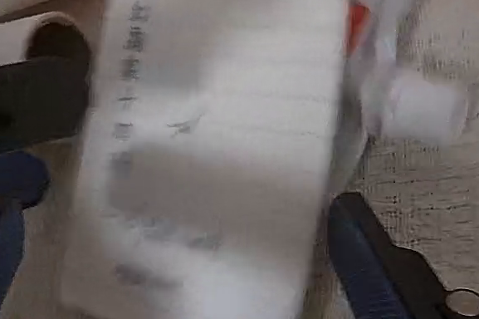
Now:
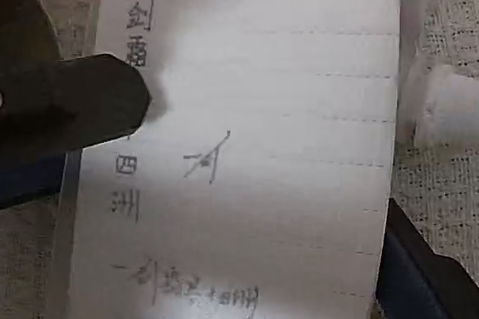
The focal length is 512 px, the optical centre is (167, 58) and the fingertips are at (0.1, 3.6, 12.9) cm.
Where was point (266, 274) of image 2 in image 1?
[234, 231]
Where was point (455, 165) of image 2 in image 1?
[425, 154]
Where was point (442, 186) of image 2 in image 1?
[413, 172]
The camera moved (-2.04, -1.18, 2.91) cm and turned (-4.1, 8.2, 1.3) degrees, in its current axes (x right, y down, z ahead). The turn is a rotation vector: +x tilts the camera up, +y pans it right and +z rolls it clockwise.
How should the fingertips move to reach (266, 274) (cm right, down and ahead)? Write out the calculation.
In image 1: (234, 231)
Lens distortion: large, but it mostly cancels out here
With the camera's turn undone = (234, 231) rotated by (4.1, -8.2, -1.3) degrees = (163, 189)
Shift in x = 163 − 266 = -103 px
Pixels from centre = 163 − 167 = -4 px
Depth = (focal length × move right − pixels from centre × move ahead) ÷ shift = (512 × (-2.04) − (-4) × 2.91) ÷ (-103) = (-1044.48 − (-11.64)) ÷ (-103) = -1032.84 ÷ (-103) = 10.0 cm
Right of the camera ≈ 2.1 cm
Down from the camera ≈ 4.6 cm
Offset = (right, down, depth) − fingertips = (2.1, 4.6, 10.0) − (0.1, 3.6, 12.9) = (2.0, 1.0, -2.9) cm
Would the fingertips close on that exact spot? maybe
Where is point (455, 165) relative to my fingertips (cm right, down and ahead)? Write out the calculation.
In image 1: (425, 154)
Lens distortion: large, but it mostly cancels out here
With the camera's turn undone = (425, 154) rotated by (4.1, -8.2, -1.3) degrees = (338, 107)
Shift in x = 338 − 455 = -117 px
Pixels from centre = 338 − 167 = 171 px
Depth = (focal length × move right − pixels from centre × move ahead) ÷ shift = (512 × (-2.04) − 171 × 2.91) ÷ (-117) = (-1044.48 − 497.61) ÷ (-117) = -1542.09 ÷ (-117) = 13.2 cm
Right of the camera ≈ 8.5 cm
Down from the camera ≈ 3.2 cm
Offset = (right, down, depth) − fingertips = (8.5, 3.2, 13.2) − (0.1, 3.6, 12.9) = (8.4, -0.4, 0.3) cm
Would the fingertips close on that exact spot? no
